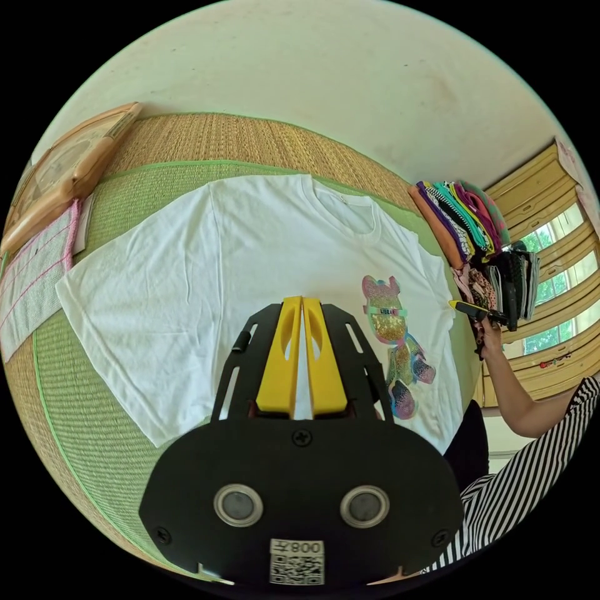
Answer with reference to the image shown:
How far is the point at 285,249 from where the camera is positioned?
0.277 metres

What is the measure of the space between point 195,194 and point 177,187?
1.83 inches

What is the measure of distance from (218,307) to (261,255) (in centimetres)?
10.0

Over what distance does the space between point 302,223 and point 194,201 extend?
0.639 feet

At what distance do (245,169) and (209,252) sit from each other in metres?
0.218

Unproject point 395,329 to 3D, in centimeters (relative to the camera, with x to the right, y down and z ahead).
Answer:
(20.1, 5.3, 34.4)

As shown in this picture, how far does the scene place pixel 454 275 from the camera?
0.683 meters

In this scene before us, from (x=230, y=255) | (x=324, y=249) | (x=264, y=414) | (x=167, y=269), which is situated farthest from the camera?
(x=324, y=249)

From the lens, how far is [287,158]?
365 millimetres

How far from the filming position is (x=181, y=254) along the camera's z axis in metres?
0.202

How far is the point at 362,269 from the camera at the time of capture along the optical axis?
34.7cm

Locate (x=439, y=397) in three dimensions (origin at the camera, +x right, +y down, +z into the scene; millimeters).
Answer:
(383, 259, 358)

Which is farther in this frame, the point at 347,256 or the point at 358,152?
the point at 358,152

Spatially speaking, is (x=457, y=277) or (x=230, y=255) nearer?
(x=230, y=255)

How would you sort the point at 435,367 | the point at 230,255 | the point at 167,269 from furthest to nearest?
the point at 435,367 > the point at 230,255 > the point at 167,269

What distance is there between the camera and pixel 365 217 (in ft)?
1.348

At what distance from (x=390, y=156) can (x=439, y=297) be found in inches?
29.42

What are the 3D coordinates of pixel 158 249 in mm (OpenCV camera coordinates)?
(-197, -75, 188)

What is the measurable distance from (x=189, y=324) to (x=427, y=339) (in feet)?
1.701

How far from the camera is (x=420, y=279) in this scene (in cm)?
45.8

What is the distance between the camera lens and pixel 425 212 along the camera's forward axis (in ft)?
2.282

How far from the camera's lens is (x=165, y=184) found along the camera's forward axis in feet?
0.692

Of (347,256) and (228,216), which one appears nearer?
(228,216)
